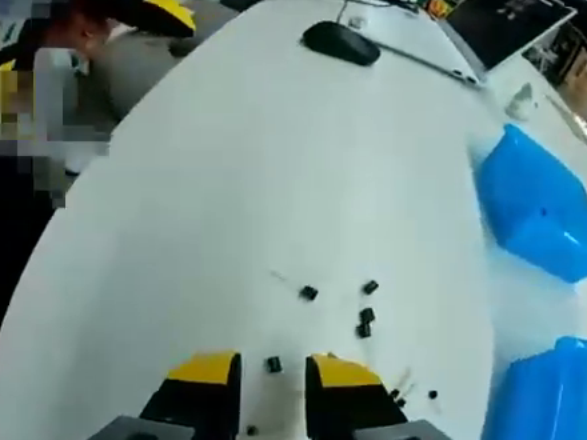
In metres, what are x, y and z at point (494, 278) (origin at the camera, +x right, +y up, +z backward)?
(0.157, -0.044, -0.176)

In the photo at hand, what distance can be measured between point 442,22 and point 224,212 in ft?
2.351

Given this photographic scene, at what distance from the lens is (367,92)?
0.266 meters

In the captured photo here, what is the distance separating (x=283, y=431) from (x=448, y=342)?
0.366ft

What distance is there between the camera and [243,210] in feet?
0.560

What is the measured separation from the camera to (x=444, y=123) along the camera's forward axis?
0.268 m

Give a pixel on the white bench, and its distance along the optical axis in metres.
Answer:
[239, 166], 0.188 metres

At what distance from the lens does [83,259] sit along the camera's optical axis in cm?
13.5

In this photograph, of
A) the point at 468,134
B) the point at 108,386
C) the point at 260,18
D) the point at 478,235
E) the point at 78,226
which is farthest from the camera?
the point at 260,18

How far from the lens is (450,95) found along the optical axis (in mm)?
312

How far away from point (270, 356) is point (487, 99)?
47.5 cm

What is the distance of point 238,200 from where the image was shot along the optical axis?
0.569 ft

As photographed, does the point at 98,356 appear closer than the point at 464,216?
Yes

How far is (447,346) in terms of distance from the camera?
0.144m

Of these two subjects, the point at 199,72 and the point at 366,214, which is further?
the point at 199,72

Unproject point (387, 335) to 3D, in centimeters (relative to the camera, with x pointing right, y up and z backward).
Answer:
(5.4, -6.5, -14.4)

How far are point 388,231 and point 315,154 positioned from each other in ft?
0.254

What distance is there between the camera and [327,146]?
0.212 m
